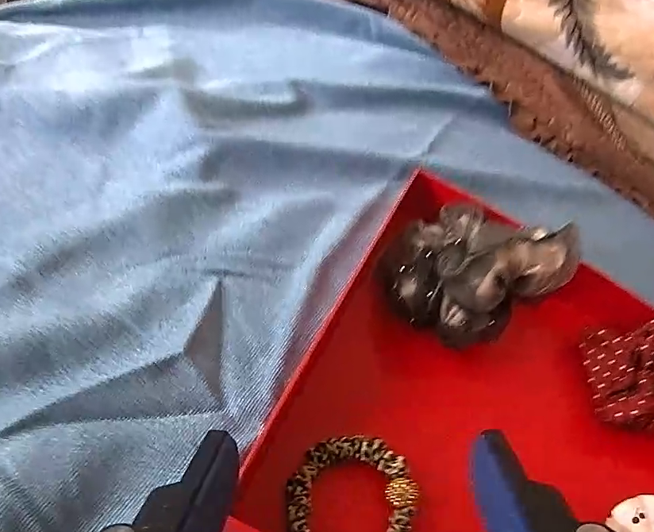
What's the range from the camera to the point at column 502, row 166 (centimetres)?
40.4 cm
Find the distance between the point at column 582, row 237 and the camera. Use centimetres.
36.8 cm
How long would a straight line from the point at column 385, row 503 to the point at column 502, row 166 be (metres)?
0.318 m
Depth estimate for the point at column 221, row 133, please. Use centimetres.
30.1 cm
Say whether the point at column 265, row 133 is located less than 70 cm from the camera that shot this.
yep
